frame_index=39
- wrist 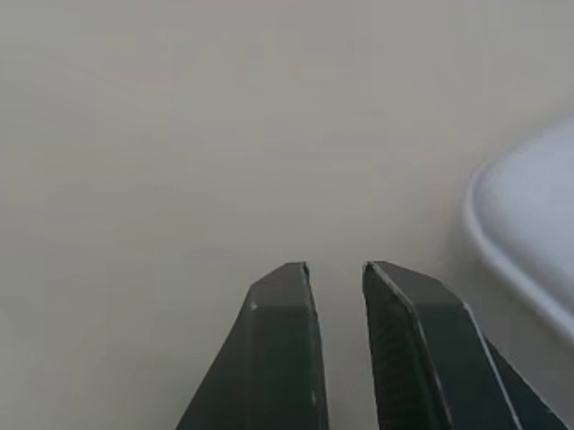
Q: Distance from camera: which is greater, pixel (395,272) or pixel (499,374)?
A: pixel (395,272)
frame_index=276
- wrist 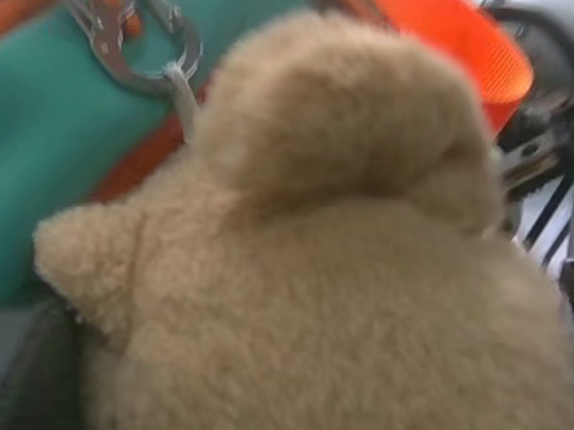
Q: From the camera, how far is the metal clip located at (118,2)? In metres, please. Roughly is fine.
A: 0.10
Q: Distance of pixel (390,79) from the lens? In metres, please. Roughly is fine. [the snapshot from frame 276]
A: 0.08
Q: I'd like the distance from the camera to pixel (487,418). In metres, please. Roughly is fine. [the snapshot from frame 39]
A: 0.06
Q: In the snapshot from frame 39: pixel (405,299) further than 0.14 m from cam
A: nope
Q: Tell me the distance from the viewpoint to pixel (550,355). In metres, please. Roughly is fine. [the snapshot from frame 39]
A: 0.10
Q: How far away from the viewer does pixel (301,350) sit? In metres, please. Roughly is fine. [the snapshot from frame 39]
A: 0.07
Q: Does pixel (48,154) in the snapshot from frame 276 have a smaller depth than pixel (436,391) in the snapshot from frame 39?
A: nope
